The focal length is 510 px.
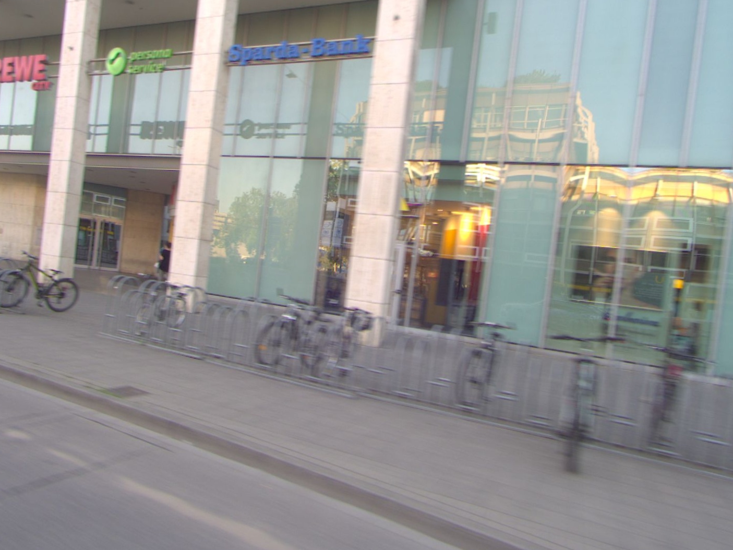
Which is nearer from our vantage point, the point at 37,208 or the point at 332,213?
the point at 37,208

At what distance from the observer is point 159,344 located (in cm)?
834

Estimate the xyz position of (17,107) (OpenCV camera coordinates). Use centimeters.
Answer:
(-1443, -668, 2090)

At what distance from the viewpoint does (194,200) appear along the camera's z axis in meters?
13.0

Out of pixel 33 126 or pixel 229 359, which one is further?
pixel 33 126

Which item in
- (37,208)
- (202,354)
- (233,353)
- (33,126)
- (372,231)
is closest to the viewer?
(202,354)

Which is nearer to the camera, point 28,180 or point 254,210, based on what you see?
point 254,210

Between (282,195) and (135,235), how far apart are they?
13.7 m

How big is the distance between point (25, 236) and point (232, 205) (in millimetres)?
14793

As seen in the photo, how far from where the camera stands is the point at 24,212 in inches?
974

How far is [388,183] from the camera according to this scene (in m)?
11.1

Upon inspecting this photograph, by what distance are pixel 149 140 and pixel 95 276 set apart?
7.02m

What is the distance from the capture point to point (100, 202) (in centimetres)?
2550

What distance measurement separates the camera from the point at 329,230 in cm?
6105

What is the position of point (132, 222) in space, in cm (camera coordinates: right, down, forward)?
(-1194, -259, 2593)

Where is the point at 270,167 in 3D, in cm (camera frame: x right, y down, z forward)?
(-302, -324, 1608)

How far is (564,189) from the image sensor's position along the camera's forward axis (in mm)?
12977

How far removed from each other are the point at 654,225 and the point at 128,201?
43740 mm

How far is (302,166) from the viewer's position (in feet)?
51.5

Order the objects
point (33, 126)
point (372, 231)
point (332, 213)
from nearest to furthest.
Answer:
point (372, 231)
point (33, 126)
point (332, 213)

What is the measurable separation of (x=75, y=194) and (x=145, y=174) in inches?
182

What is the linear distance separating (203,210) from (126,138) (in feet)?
25.6

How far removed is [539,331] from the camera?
42.6 ft
